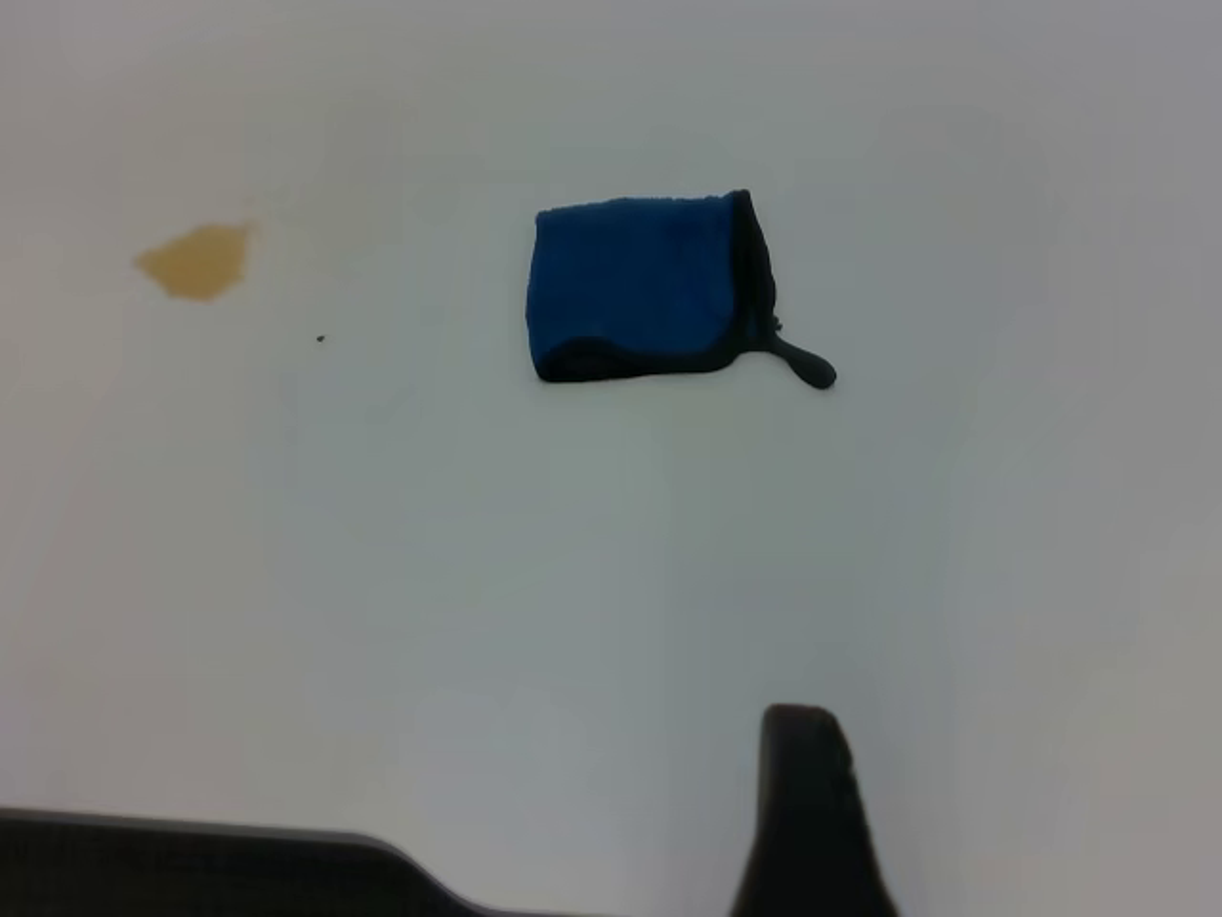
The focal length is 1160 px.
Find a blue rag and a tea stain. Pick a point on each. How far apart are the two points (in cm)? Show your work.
Blue rag: at (638, 287), depth ≈ 59.2 cm
Tea stain: at (199, 262), depth ≈ 62.9 cm
Difference in the image plane ≈ 23.6 cm
Depth difference = 62.9 - 59.2 = 3.7 cm
Straight-line distance = √(difference in the image plane² + depth difference²) = √(23.6² + 3.7²) = 23.9 cm
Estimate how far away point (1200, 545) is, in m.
0.522
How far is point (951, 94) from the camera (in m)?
0.676
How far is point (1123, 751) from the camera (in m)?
0.475
